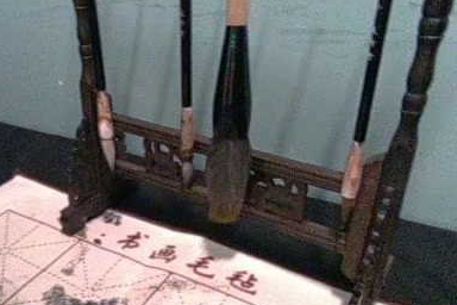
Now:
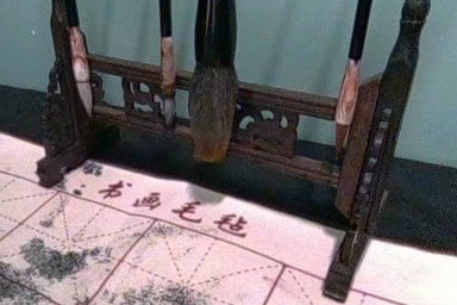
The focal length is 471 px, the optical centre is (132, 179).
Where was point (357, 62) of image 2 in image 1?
[361, 144]
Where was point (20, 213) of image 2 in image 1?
[43, 260]
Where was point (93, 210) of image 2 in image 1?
[112, 260]
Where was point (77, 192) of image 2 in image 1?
[97, 241]
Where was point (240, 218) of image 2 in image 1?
[251, 276]
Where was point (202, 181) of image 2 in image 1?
[216, 237]
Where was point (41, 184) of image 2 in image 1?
[63, 231]
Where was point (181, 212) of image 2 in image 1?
[195, 267]
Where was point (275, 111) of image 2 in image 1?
[285, 179]
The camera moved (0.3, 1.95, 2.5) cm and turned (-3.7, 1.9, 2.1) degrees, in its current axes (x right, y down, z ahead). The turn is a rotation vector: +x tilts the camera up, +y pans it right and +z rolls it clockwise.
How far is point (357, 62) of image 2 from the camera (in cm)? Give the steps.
Same point in image 1: (361, 144)
Lens distortion: small
With the camera's turn undone = (361, 144) rotated by (3.7, -1.9, -2.1) degrees = (342, 106)
Parallax in y = 106 - 62 = 44 px
Pixels from centre = 106 - 179 = -73 px
Depth = (focal length * move down - pixels from centre * move ahead) / parallax = (471 * 1.95 - (-73) * 2.5) / 44 = (918.45 - (-182.5)) / 44 = 1100.95 / 44 = 25.0 cm
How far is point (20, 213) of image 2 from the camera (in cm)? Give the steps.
Same point in image 1: (43, 260)
Lens distortion: small
With the camera's turn undone = (43, 260) rotated by (3.7, -1.9, -2.1) degrees = (30, 233)
Parallax in y = 233 - 213 = 20 px
Pixels from centre = 233 - 179 = 54 px
Depth = (focal length * move down - pixels from centre * move ahead) / parallax = (471 * 1.95 - 54 * 2.5) / 20 = (918.45 - 135) / 20 = 783.45 / 20 = 39.2 cm
